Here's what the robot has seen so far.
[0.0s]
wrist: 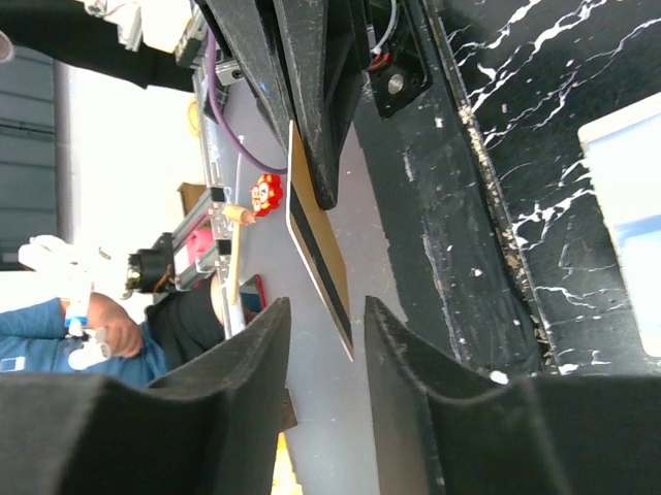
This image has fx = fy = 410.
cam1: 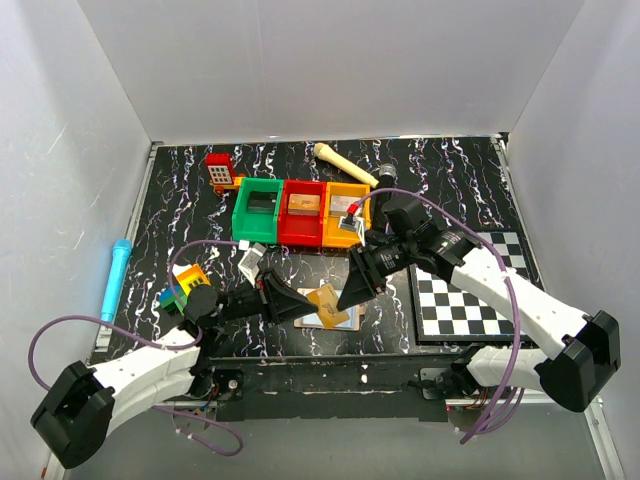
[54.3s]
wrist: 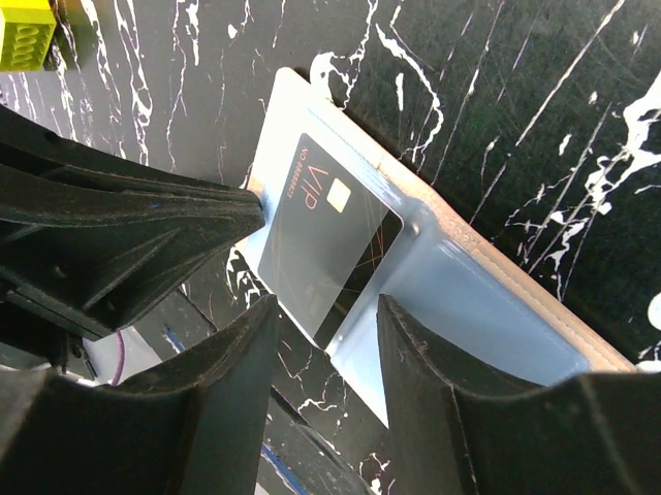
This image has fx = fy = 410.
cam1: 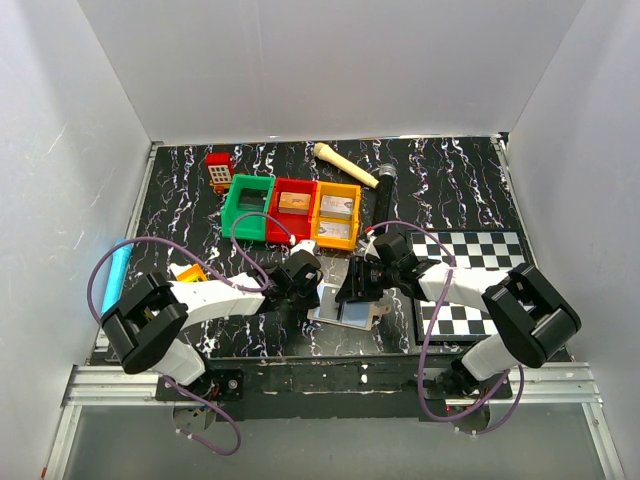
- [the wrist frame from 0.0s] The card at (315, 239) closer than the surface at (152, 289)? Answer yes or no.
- yes
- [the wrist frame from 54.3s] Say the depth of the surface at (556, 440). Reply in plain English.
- Roughly 39 millimetres from the viewpoint.
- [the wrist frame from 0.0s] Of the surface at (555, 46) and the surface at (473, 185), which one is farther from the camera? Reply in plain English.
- Probably the surface at (473, 185).
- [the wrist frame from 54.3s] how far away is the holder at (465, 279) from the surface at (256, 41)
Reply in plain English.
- Just about 127 millimetres.
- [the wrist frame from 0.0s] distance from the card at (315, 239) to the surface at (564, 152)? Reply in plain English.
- My estimate is 245 millimetres.
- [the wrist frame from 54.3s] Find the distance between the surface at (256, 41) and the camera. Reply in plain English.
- Somewhere near 166 millimetres.
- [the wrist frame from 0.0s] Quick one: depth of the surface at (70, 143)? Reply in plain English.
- Estimated at 2085 millimetres.
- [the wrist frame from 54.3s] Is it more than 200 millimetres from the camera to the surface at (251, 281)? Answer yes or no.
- yes
